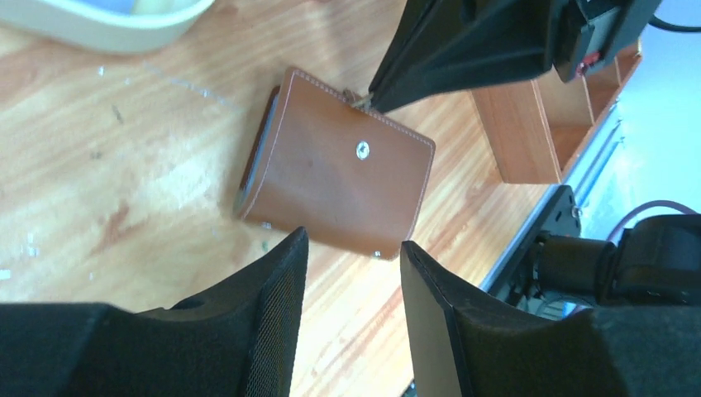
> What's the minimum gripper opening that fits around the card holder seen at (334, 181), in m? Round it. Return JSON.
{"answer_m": 0.07}
